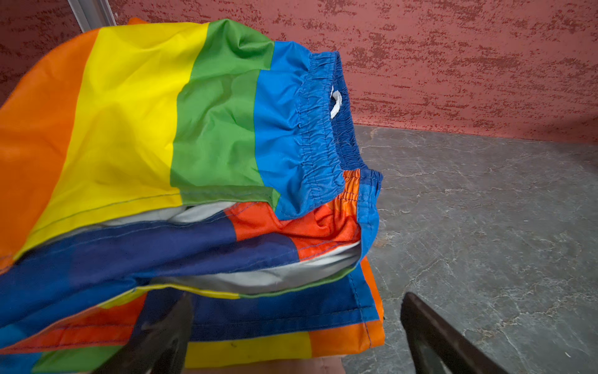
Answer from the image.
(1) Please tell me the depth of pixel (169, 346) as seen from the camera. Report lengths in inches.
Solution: 3.1 inches
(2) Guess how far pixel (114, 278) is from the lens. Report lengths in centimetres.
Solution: 9.7 centimetres
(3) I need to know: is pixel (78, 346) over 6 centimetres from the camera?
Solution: yep
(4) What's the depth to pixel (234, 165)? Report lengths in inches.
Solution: 6.5 inches
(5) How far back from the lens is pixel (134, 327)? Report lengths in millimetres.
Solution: 114 millimetres
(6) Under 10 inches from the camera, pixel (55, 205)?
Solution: yep
